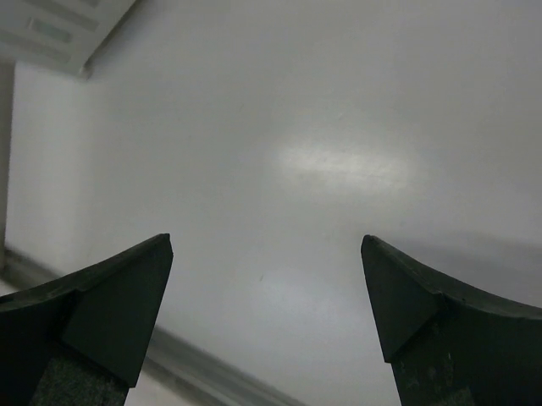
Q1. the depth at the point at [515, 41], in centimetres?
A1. The point at [515, 41] has a depth from the camera of 23.4 cm.

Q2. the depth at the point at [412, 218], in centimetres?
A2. The point at [412, 218] has a depth from the camera of 26.9 cm.

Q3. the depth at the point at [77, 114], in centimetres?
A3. The point at [77, 114] has a depth from the camera of 49.1 cm.

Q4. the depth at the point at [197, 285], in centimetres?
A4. The point at [197, 285] has a depth from the camera of 38.3 cm.

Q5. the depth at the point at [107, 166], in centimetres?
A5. The point at [107, 166] has a depth from the camera of 45.9 cm.

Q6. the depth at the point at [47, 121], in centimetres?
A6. The point at [47, 121] has a depth from the camera of 53.2 cm.

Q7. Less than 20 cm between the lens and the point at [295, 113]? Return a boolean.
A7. false

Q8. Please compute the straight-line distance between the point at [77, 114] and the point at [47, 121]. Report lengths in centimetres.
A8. The distance separating the point at [77, 114] and the point at [47, 121] is roughly 8.4 cm.

